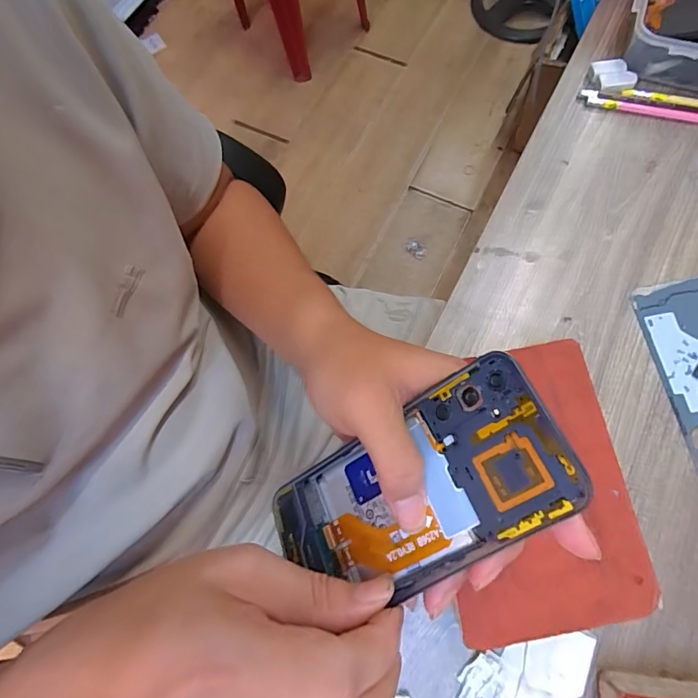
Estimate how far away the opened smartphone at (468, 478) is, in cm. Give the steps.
Edges: (288, 560), (541, 399)
True span across the view: about 14.8 cm
Span in the image = sqrt((541 - 288)^2 + (560 - 399)^2) = 300 px
Focal length: about 460 px
Depth = focal length * true span / span in the image = 460 * 14.8 / 300 = 22.7 cm
